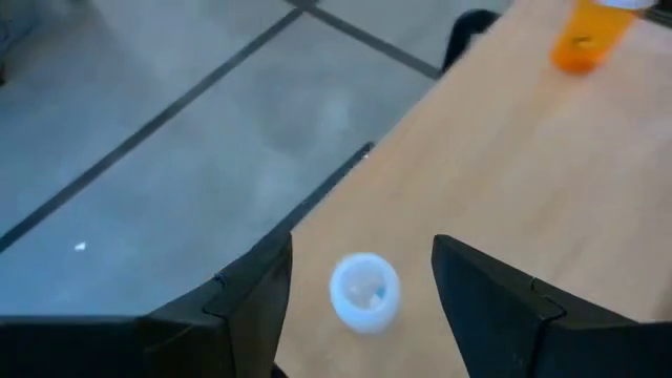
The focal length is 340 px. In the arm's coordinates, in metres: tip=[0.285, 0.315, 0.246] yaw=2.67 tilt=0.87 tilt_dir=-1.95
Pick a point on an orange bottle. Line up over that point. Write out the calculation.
Orange bottle: at (590, 33)
Where the gripper would land: (376, 310)
Offset right in the picture ~ 0.176 m
Offset up in the picture ~ 0.196 m
Picture right, in the arm's axes = (cos(yaw), sin(yaw)) = (cos(2.67), sin(2.67)) = (-0.891, 0.454)
Picture up, in the arm's axes = (-sin(yaw), cos(yaw)) = (-0.454, -0.891)
Move = offset right * picture right + offset up * picture up = 0.176 * (-0.891, 0.454) + 0.196 * (-0.454, -0.891) = (-0.246, -0.095) m
Target = tip + move = (0.285, 0.315) + (-0.246, -0.095) = (0.039, 0.220) m
Distance to move = sqrt((-0.246)**2 + (-0.095)**2) = 0.264 m
Lined up before moving (within 0.02 m)? 0.264 >= 0.02, so no
